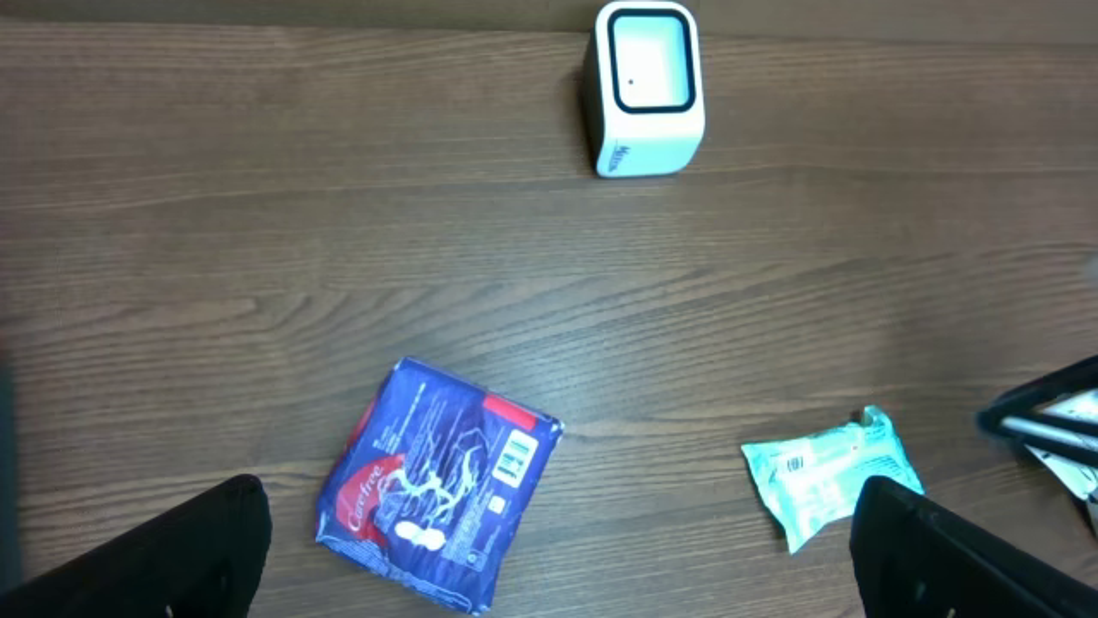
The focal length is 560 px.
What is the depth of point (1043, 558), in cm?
46.6
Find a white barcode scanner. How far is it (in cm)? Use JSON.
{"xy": [642, 95], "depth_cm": 45.0}
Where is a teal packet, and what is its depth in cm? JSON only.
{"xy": [814, 471], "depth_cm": 43.3}
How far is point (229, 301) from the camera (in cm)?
41.1
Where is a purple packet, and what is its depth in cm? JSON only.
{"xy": [436, 472], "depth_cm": 34.3}
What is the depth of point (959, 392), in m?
0.50
